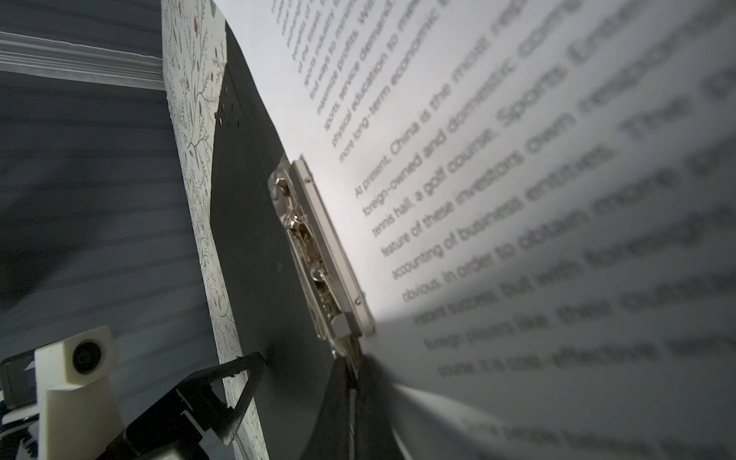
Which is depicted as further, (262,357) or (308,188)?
(262,357)

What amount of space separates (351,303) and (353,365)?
0.063 ft

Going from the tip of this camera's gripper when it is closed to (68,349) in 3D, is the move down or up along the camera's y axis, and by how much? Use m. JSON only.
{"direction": "down", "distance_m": 0.024}

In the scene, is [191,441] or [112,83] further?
[112,83]

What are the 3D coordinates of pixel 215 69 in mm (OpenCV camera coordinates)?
(-117, -121, 216)

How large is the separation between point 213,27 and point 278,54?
140 mm

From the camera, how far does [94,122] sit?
0.526 meters

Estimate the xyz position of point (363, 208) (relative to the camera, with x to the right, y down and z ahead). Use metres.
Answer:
(0.002, -0.005, 0.084)

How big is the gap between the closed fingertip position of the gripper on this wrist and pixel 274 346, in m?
0.126

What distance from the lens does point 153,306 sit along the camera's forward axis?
54.0cm

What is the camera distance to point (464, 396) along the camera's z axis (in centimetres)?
6.6

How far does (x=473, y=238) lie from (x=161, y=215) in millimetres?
684

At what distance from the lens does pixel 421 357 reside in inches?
2.99

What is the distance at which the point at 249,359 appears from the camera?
22.3 centimetres

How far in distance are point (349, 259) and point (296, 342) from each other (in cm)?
9.2

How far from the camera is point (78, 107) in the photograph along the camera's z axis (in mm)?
515

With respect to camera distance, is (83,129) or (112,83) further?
(112,83)

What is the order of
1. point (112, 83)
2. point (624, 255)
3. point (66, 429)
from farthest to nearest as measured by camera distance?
point (112, 83), point (66, 429), point (624, 255)

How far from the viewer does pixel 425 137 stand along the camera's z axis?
2.39 inches

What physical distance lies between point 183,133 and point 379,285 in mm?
493

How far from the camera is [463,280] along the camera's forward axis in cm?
6.1

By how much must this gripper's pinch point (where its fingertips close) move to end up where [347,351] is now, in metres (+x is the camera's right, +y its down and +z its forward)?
(-0.002, -0.007, 0.000)

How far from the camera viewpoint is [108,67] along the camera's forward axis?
53.6cm

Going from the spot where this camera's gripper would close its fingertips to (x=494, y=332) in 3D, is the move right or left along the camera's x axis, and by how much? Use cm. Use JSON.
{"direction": "right", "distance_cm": 3.2}

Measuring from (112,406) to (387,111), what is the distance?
0.272m

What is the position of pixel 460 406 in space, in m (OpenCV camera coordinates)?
(0.028, 0.045, 0.068)

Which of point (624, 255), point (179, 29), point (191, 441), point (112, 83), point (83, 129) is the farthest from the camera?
point (112, 83)
